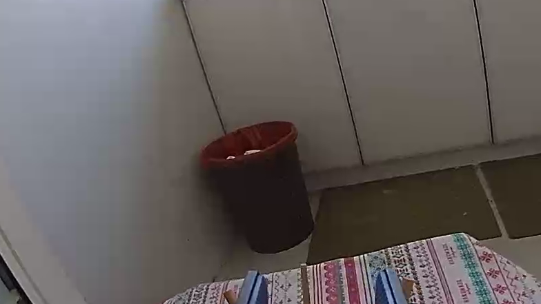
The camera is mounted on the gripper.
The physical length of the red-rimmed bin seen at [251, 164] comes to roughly 37.1cm.
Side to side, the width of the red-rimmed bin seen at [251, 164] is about 22.2cm.
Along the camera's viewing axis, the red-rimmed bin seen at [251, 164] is 102.8cm out.
